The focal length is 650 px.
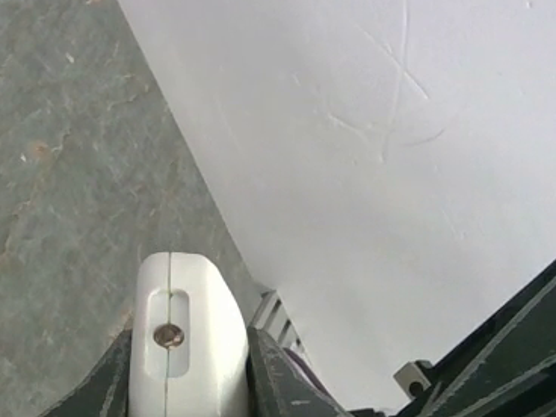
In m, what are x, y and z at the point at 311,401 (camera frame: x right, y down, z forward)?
(0.005, 0.030, 0.099)

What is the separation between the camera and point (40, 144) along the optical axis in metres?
0.49

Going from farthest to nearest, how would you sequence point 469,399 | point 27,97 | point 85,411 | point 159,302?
point 27,97 → point 469,399 → point 159,302 → point 85,411

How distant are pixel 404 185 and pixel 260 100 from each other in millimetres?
184

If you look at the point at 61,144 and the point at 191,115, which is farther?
the point at 191,115

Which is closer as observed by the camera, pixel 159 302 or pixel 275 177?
pixel 159 302

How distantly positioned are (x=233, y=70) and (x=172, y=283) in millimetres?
646

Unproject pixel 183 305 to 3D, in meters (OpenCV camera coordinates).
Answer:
(-0.017, 0.017, 0.112)

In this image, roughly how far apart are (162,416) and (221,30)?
67.0 cm

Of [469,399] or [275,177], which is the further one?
[275,177]

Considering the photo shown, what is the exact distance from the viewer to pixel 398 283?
78.5 cm

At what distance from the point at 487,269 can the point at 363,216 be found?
0.15m

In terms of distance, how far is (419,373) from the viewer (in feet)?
0.81

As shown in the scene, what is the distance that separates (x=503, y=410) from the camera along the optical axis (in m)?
0.19

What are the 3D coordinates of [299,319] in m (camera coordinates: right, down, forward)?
(0.026, 0.141, 0.825)

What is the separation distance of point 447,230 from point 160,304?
67.1cm

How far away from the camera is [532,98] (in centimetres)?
69.1

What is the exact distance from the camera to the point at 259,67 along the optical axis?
0.73m

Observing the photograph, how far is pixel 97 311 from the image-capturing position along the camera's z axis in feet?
1.58

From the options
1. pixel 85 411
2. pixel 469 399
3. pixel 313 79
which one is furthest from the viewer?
pixel 313 79

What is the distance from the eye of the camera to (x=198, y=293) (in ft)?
0.37

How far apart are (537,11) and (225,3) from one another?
307 mm

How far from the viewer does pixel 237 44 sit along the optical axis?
28.69 inches
